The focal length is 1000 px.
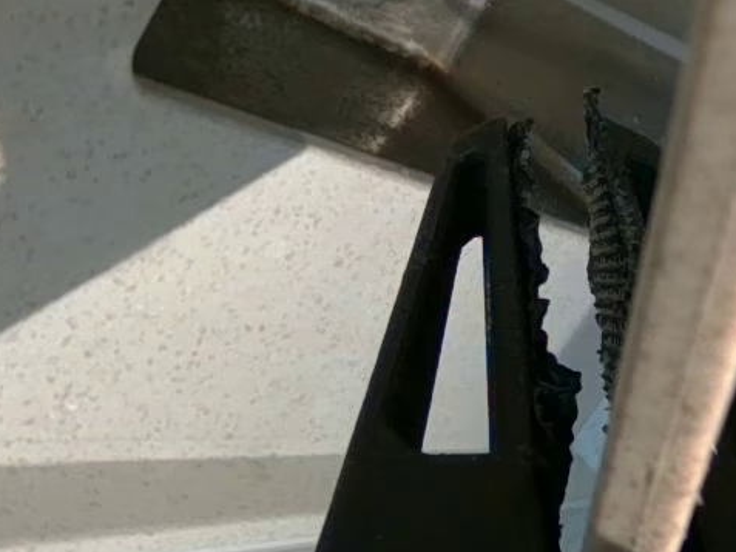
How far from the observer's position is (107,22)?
12.06 inches

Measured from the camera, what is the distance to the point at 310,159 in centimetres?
39.2

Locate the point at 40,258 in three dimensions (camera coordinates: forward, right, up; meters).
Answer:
(0.351, -0.111, 0.007)

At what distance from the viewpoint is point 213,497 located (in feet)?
1.619

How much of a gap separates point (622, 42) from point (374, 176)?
0.298 m

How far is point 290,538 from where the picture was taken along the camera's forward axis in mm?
554

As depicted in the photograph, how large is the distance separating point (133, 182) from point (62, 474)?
0.460 feet

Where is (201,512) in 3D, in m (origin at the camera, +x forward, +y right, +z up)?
(0.495, -0.078, -0.112)

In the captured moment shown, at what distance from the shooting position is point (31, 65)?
0.992ft

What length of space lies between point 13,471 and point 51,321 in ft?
0.241

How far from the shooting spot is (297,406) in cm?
48.8

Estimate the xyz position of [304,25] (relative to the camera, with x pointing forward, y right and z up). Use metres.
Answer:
(0.619, -0.039, 0.158)

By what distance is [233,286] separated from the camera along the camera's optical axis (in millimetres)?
410

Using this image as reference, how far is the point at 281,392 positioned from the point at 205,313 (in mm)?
78

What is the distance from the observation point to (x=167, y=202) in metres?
0.366

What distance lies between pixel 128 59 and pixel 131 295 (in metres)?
0.101

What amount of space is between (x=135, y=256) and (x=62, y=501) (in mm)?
123

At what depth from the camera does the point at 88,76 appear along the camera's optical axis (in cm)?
31.5
